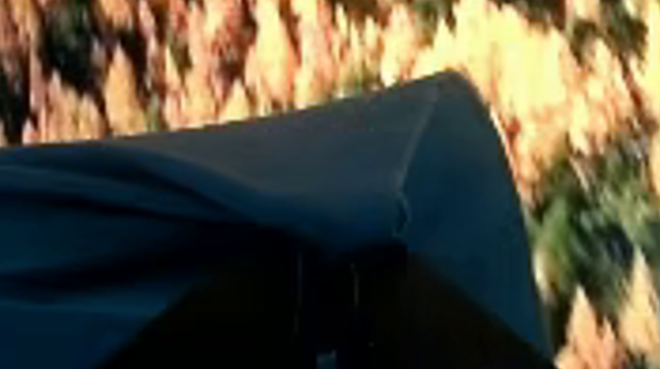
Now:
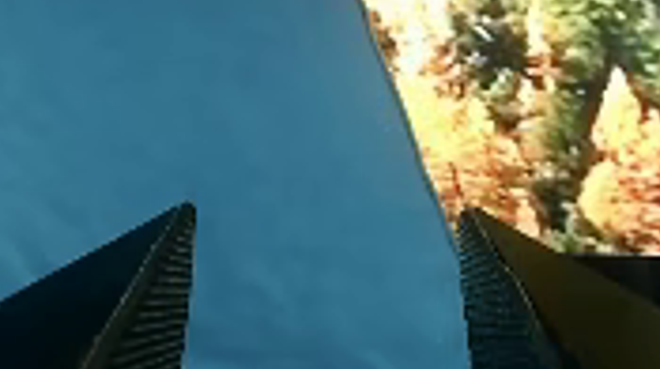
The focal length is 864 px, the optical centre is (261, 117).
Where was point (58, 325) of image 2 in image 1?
on the gripper
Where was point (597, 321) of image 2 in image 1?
on the gripper
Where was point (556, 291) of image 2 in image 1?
on the gripper
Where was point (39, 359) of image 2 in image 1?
on the gripper
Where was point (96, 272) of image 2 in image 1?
on the gripper
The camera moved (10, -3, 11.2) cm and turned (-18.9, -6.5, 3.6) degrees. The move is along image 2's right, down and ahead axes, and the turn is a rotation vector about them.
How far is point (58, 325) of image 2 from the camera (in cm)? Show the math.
In image 1: it moves with the camera, so can't triangulate
Depth ≈ 12.4 cm
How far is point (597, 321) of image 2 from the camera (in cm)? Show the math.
In image 1: it moves with the camera, so can't triangulate
Depth ≈ 12.6 cm
